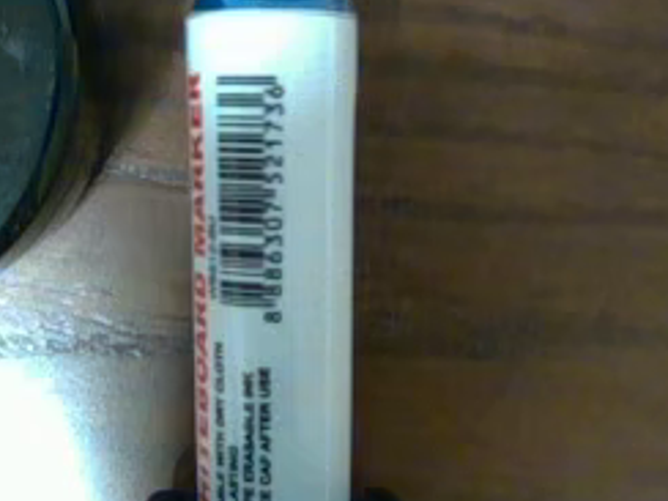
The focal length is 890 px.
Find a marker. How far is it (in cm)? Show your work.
Location: (272, 17)
Opposite edges: (195, 320), (349, 320)
Apparent span = 349 − 195 = 154 px
True span ≈ 1.4 cm
Depth = focal length × true span ÷ apparent span = 890 × 1.4 ÷ 154 = 8.1 cm
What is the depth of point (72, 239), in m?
0.095
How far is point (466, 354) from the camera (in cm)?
9.5
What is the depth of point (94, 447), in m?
0.098
